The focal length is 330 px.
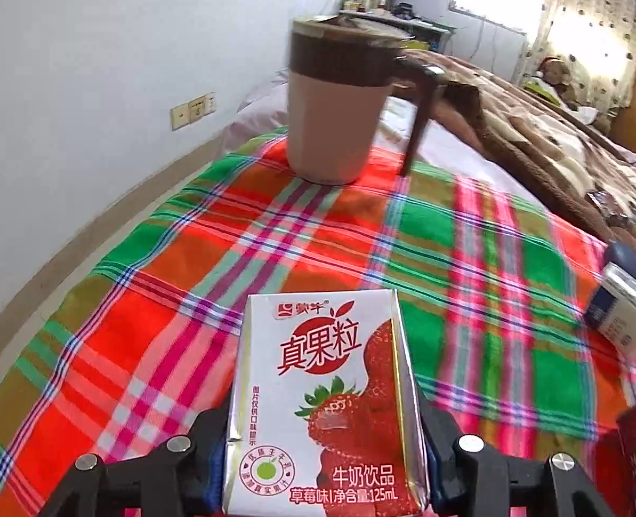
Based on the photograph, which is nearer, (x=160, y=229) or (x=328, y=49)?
(x=328, y=49)

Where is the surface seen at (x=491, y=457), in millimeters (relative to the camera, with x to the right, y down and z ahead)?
(43, 48, 62)

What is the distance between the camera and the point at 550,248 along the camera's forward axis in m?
0.232

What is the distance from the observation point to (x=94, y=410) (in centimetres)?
11.4

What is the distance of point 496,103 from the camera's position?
76.1cm

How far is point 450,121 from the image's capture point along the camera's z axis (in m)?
0.606

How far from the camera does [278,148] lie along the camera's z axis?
0.992 ft

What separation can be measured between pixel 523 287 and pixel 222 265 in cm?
20.0

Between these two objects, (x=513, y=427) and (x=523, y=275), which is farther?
(x=523, y=275)

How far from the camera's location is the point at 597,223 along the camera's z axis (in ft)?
1.306

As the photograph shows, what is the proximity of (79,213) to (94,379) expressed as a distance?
0.941m

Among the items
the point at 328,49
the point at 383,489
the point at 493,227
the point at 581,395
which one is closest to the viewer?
the point at 383,489

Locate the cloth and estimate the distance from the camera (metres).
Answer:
[464,263], 0.208 metres

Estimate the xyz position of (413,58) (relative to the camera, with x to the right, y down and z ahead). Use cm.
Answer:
(6.5, -14.2, 19.3)

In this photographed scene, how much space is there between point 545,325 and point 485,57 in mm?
2553

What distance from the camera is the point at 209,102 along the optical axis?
3.782ft

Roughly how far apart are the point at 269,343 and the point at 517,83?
2.597 meters

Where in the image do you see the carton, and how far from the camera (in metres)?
(325,412), 0.078 metres

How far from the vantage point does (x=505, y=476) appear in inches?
2.13
